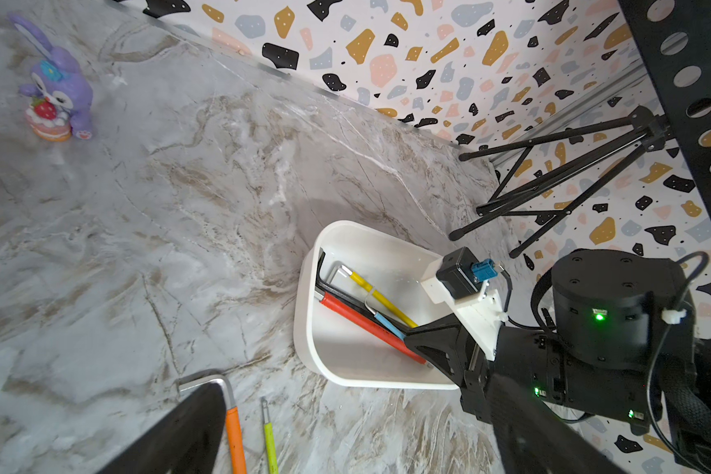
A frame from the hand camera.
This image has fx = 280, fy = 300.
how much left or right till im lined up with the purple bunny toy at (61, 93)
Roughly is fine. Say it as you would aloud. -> Left by two hundred thirty-one millimetres.
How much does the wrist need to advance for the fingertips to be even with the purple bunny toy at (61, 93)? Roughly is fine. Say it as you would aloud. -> One hundred seventy-nine millimetres.
